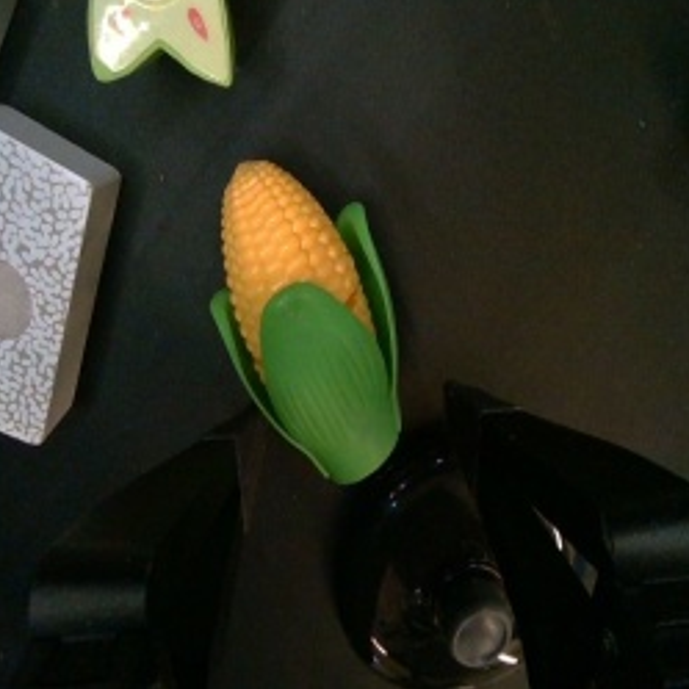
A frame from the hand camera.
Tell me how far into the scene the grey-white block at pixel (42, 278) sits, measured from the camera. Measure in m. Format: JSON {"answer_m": 0.122}
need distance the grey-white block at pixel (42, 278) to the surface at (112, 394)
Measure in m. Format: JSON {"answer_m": 0.046}
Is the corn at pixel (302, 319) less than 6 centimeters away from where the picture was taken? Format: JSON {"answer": false}
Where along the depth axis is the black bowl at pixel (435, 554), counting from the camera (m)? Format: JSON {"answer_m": 0.178}
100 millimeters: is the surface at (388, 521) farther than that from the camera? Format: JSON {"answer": true}
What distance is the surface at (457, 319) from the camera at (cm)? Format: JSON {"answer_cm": 16.1}
